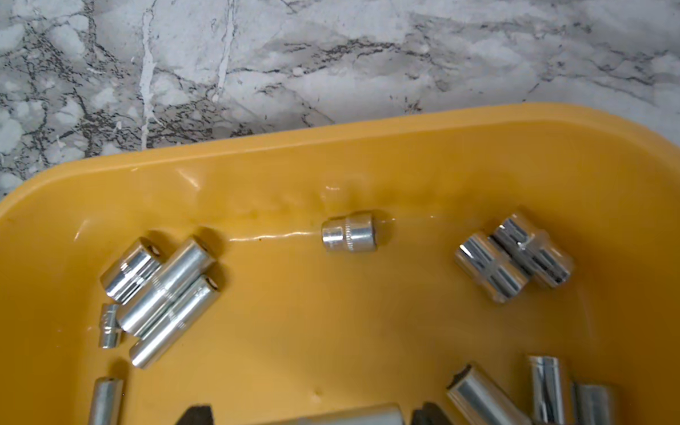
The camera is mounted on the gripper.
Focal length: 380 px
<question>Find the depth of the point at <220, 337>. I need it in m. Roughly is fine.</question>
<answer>0.17 m</answer>
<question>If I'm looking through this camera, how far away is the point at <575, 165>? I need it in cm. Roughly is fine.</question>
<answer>12 cm</answer>
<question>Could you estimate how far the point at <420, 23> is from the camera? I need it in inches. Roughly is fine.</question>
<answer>8 in</answer>
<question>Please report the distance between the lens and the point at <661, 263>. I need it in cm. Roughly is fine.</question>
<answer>12 cm</answer>
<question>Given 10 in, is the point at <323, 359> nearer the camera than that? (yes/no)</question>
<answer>yes</answer>
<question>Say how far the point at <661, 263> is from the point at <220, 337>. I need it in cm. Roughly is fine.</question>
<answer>16 cm</answer>
